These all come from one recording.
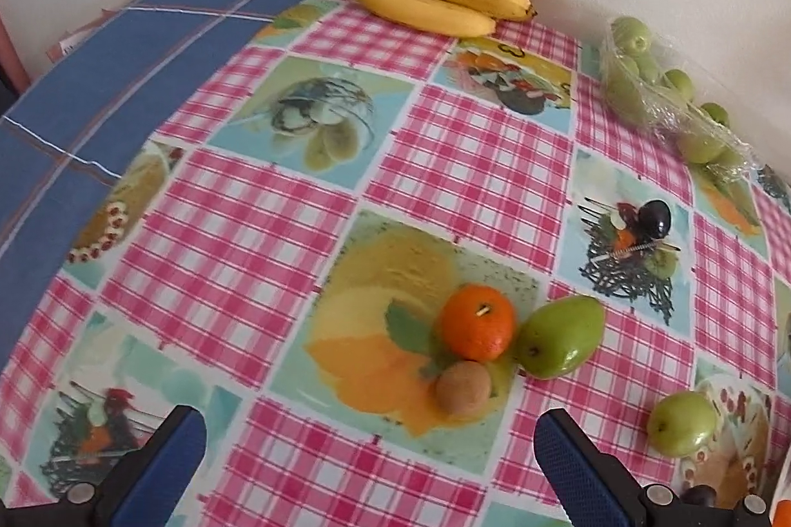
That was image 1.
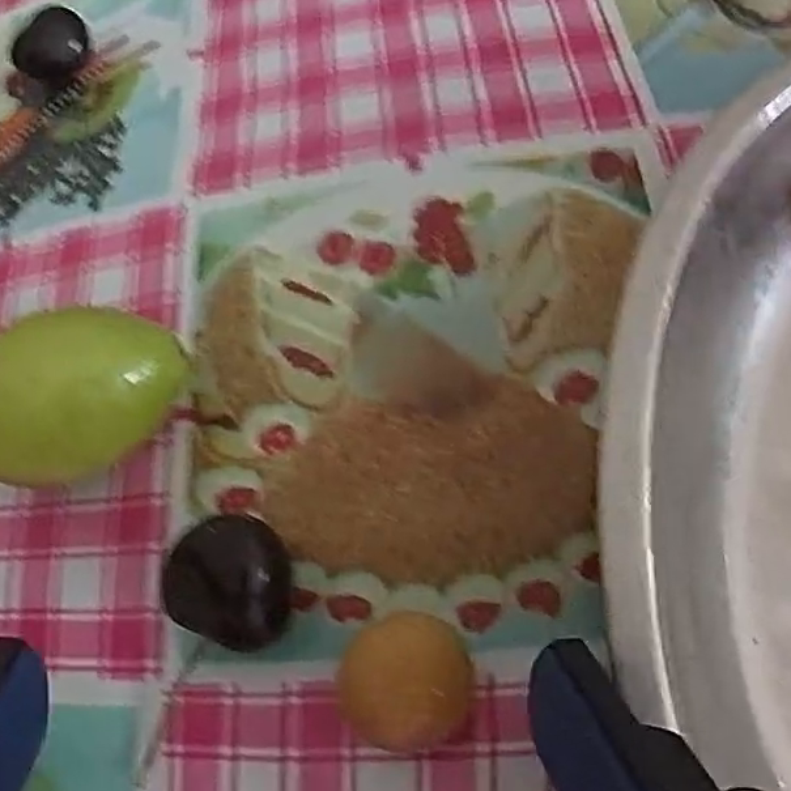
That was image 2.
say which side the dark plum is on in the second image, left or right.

left

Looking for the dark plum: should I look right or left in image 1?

right

